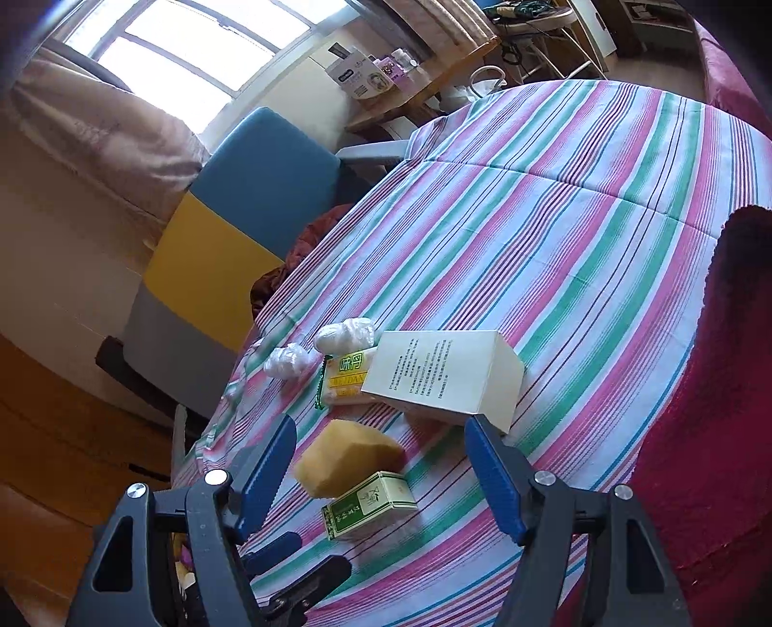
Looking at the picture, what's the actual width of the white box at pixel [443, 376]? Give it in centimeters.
Around 4.8 centimetres, I'd say.
